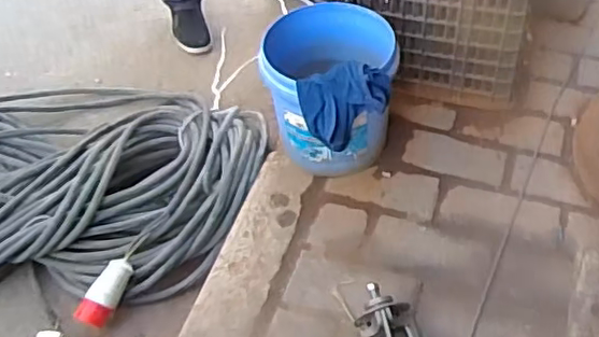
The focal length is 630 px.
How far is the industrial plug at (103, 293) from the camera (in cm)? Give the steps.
Endpoints: (126, 259), (86, 324)
Real size ≈ 15.0 cm
Apparent size = √((126 − 86)² + (324 − 259)²) = 76 px
Depth = focal length × real size / apparent size = 630 × 15.0 / 76 = 124.3 cm
